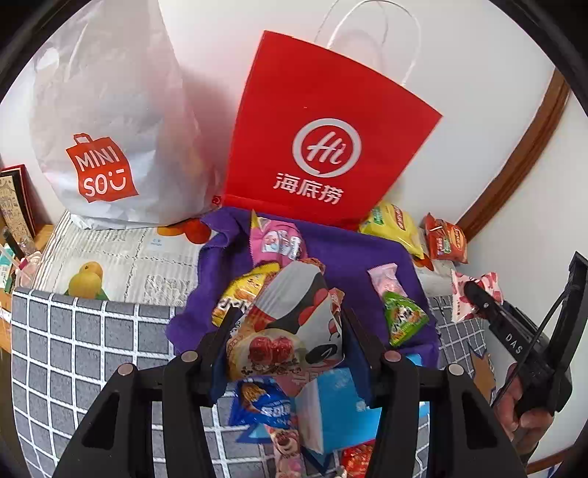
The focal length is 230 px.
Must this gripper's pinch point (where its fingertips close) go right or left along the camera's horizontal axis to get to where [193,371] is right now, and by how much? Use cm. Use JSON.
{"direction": "left", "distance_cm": 3.4}

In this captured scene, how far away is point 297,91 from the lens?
0.19 metres

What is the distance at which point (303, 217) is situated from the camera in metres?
0.34

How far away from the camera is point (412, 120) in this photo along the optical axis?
20.6cm

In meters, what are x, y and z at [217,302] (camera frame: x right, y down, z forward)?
(-0.075, 0.048, 0.220)

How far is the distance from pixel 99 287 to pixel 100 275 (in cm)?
1.7

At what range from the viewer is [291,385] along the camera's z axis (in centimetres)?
13.3

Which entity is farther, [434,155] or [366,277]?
[434,155]

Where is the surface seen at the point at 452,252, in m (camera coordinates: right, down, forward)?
(0.434, -0.009, 0.490)

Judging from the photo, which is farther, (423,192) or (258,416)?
(423,192)

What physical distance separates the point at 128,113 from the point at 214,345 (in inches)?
8.00

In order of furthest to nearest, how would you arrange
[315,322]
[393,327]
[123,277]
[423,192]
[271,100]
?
1. [423,192]
2. [393,327]
3. [123,277]
4. [271,100]
5. [315,322]

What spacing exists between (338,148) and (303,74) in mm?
102

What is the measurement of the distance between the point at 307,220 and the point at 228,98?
0.749 ft

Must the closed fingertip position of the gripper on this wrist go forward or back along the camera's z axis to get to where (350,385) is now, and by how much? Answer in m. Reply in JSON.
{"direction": "forward", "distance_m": 0.055}

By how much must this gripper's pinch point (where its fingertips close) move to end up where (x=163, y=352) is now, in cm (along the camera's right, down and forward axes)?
(-13.3, 6.6, 6.4)

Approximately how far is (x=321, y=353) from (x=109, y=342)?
23.0 centimetres

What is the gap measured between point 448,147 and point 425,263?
27.6 cm

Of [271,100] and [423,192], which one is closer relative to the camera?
[271,100]

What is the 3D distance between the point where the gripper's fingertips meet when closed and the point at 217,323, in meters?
0.10

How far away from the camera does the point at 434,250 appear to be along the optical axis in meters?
0.48

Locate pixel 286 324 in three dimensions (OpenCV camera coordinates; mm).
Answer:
(-2, 28, 88)

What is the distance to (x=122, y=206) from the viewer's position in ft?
0.72

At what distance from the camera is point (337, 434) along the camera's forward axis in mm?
155

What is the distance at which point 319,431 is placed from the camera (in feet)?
0.51

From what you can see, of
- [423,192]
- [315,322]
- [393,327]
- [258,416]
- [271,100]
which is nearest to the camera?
[315,322]

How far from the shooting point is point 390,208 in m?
0.43
